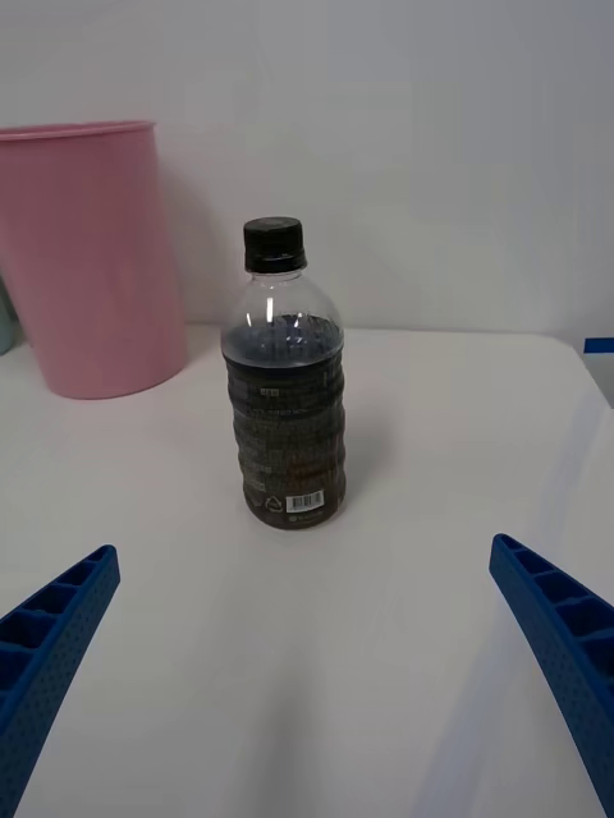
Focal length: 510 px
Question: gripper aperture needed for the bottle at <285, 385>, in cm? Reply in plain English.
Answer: The bottle at <285, 385> is approximately 6.5 centimetres in width.

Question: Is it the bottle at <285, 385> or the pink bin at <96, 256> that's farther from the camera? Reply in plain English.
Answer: Of the two, the bottle at <285, 385> and the pink bin at <96, 256>, the farther is the pink bin.

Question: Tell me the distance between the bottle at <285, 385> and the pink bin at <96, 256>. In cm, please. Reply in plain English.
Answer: A string stretched from the bottle at <285, 385> to the pink bin at <96, 256> would measure 24.8 centimetres.

